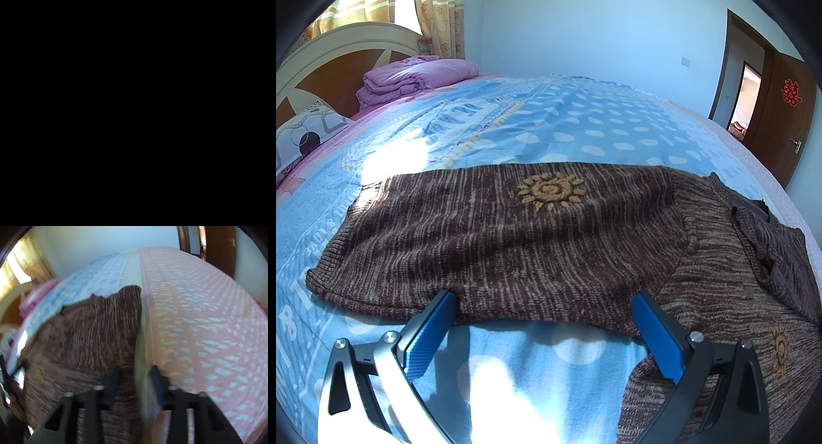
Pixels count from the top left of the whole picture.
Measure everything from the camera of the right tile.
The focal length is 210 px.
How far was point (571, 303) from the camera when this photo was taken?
100 mm

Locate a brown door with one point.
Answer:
(784,113)

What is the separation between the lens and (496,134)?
25.5cm

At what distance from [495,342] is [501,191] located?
11.4 cm

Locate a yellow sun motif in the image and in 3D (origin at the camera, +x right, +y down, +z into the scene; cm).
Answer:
[551,191], at (0.6, -3.2, 16.5)

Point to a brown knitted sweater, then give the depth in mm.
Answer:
(514,239), 128 mm

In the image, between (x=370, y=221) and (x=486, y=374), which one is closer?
(x=486, y=374)

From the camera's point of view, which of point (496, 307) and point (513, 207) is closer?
point (496, 307)

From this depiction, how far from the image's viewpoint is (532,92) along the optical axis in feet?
1.491

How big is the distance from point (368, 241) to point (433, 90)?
776mm

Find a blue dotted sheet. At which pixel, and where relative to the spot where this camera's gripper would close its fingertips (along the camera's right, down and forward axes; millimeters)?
[583,119], offset (72, -236, 199)

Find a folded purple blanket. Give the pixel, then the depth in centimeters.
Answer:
[412,78], 54.6 centimeters

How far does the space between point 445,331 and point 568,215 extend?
10.4 centimetres

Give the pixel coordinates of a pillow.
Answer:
(303,136)

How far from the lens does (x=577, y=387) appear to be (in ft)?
0.258

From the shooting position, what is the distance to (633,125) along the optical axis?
0.335 metres

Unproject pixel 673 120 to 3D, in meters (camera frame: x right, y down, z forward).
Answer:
(0.365, -0.311, 0.437)

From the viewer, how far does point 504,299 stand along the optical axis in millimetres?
98

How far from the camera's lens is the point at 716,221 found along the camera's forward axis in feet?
0.517

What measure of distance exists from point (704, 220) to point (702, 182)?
68 mm

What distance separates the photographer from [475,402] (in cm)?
6.8

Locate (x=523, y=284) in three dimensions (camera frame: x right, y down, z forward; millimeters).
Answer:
(-11, 28, 109)

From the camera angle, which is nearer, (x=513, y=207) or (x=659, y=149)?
(x=513, y=207)
